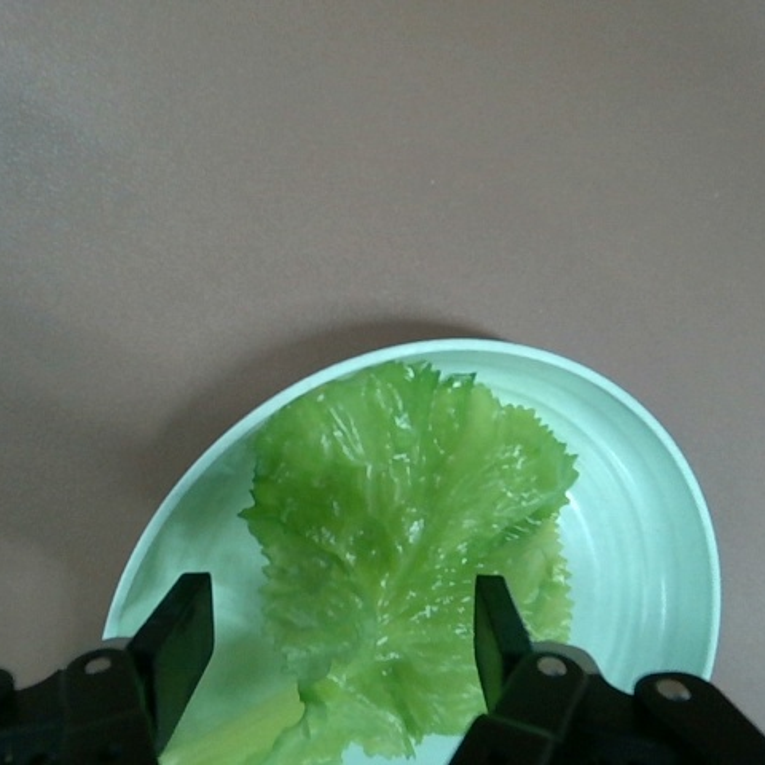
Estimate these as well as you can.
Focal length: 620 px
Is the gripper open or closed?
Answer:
The gripper is open.
What side-to-side motion aligns the claw with the lettuce located at [408, 526]?
Answer:
right by 1.8 cm
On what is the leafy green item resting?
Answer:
The leafy green item is resting on a pale mint-coloured plate.
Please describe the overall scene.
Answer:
A round, pale mint-green dish holding fresh, frilly lettuce leaves sits on a plain brownish-grey surface. Two black gripper fingers extend into view from the bottom corners, and the rest of the surface is empty.
